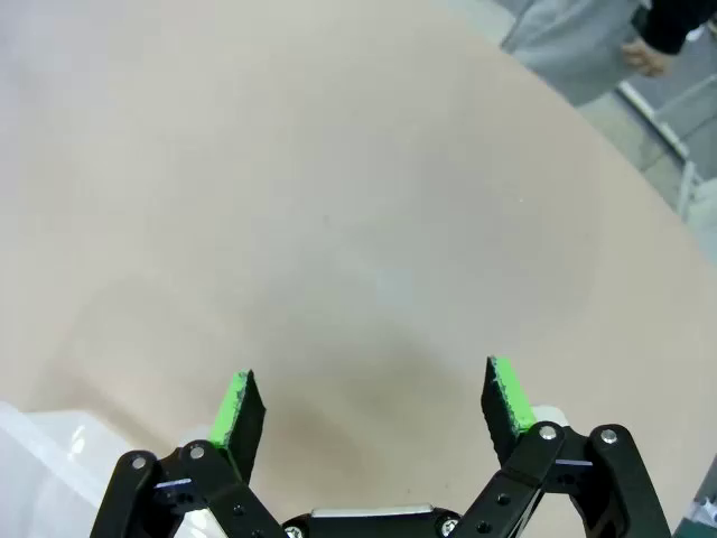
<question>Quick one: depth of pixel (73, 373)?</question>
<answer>21.9 cm.</answer>
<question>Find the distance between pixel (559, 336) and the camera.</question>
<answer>26.7 cm.</answer>
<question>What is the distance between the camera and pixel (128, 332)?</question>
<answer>22.8 cm.</answer>
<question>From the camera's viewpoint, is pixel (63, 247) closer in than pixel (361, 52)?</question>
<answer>Yep.</answer>
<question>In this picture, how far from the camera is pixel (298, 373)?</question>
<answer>24.1 cm.</answer>
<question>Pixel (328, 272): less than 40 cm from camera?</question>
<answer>Yep.</answer>
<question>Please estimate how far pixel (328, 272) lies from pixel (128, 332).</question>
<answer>13.5 cm.</answer>
